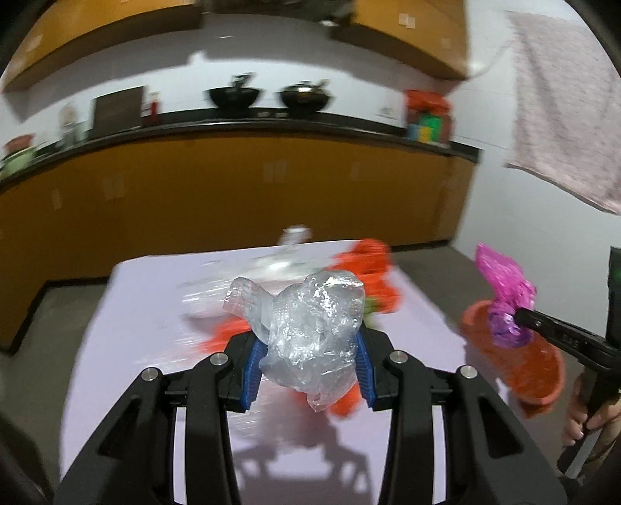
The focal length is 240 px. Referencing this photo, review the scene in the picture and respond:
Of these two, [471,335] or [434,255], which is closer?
[471,335]

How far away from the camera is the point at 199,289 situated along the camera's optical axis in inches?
14.60

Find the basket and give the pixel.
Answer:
(516, 361)

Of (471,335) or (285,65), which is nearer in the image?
(471,335)

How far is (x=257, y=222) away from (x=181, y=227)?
1.254 feet

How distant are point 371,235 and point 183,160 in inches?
43.75

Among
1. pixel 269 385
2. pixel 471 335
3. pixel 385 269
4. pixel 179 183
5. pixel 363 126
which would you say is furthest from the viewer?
pixel 363 126

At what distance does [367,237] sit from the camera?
141.6 cm

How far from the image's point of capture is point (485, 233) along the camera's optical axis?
1441 millimetres

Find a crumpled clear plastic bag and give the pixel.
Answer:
(311, 330)

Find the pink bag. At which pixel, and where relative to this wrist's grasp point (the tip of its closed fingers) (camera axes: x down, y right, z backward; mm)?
[505,295], offset (17, 236, -82)

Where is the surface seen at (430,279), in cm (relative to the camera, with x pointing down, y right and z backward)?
(16.6, 75.6, -134.9)

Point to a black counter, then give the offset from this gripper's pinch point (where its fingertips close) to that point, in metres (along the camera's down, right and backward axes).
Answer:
(233, 124), offset (-0.571, -0.318, -0.731)

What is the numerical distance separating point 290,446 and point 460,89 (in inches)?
91.91

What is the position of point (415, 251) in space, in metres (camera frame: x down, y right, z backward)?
(-0.014, 0.781, -1.640)

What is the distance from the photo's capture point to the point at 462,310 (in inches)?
43.29

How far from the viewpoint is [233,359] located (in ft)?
0.26

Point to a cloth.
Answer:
(563, 117)

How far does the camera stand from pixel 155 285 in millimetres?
358

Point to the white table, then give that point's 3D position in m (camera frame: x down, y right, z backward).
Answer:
[136,311], at (0.092, -0.274, -0.297)

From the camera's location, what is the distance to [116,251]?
3.052 feet

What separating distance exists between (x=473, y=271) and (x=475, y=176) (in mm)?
734

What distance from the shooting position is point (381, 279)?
1.199ft
